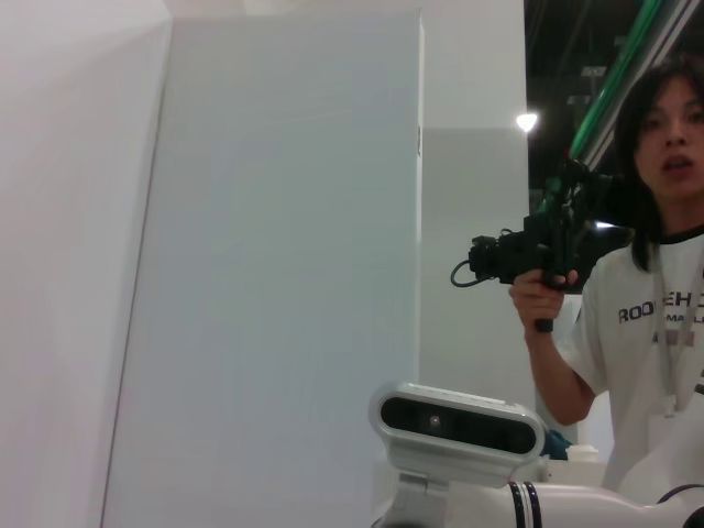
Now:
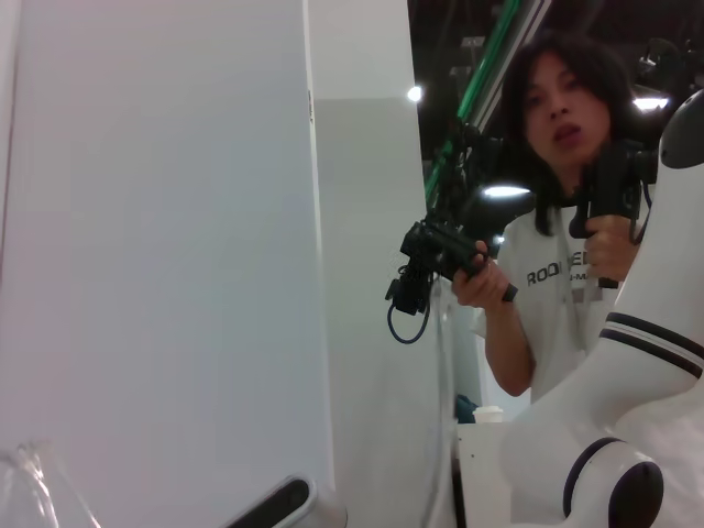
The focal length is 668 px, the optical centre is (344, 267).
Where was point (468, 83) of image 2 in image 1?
[586, 112]
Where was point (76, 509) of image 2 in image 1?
[182, 491]
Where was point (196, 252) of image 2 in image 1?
[303, 268]
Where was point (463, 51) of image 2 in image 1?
[583, 80]
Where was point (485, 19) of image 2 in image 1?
[607, 50]
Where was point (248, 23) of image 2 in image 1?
[365, 62]
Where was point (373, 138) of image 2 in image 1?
[480, 166]
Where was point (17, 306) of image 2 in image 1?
[147, 305]
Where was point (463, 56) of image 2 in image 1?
[583, 85]
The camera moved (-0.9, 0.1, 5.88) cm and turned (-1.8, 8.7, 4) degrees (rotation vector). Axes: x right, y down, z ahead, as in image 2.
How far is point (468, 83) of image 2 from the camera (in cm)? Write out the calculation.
Same point in image 1: (586, 112)
Lens distortion: small
With the camera's turn undone = (586, 112) rotated by (1.8, -8.7, -4) degrees = (466, 84)
Shift in x = 466 - 468 = -2 px, too small to triangulate
Depth by eye ≈ 600.1 cm
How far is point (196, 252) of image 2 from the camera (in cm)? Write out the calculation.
Same point in image 1: (303, 268)
Lens distortion: small
With the camera's turn undone = (303, 268) rotated by (1.8, -8.7, -4) degrees = (199, 253)
Shift in x = 199 - 196 = 3 px, too small to triangulate
Depth by eye ≈ 83.8 cm
